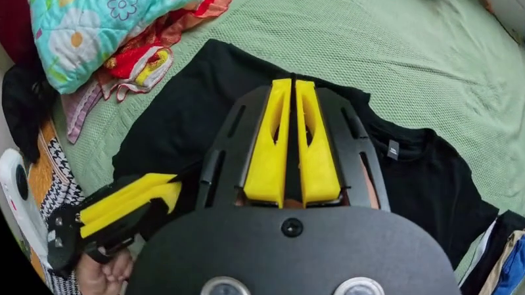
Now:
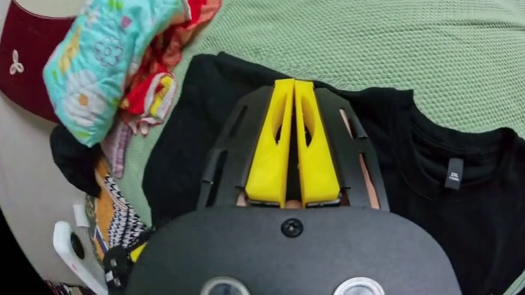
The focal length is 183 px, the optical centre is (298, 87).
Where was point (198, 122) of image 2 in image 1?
[207, 91]
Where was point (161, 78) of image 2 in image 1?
[158, 50]
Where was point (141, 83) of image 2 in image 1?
[135, 48]
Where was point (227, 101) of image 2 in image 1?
[238, 79]
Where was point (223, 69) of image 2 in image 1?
[235, 55]
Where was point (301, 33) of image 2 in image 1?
[295, 48]
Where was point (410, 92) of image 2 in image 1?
[369, 94]
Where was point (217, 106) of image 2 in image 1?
[229, 80]
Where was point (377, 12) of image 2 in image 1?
[348, 47]
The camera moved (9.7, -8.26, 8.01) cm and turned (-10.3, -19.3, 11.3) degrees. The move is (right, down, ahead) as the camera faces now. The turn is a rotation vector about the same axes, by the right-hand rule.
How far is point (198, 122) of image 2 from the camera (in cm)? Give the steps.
Same point in image 1: (207, 91)
Lens distortion: too large to triangulate
Depth by eye ≈ 25.1 cm
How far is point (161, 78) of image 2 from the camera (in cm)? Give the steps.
Same point in image 1: (158, 50)
Lens distortion: too large to triangulate
Depth by eye ≈ 34.8 cm
